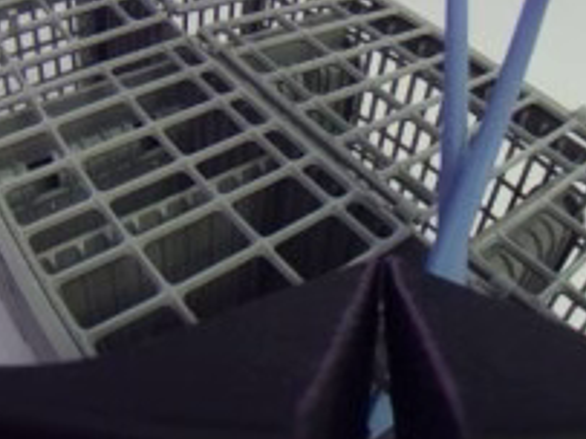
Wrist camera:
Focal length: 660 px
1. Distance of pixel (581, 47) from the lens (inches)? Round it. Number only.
18
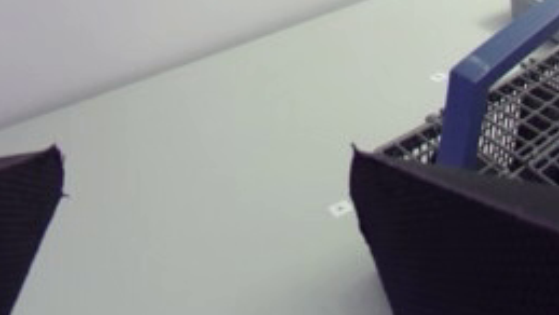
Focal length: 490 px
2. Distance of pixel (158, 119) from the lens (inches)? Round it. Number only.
23
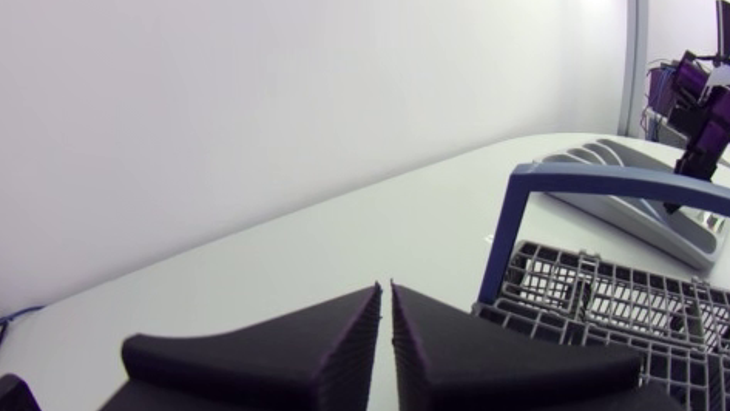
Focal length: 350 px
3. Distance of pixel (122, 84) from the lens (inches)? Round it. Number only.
15
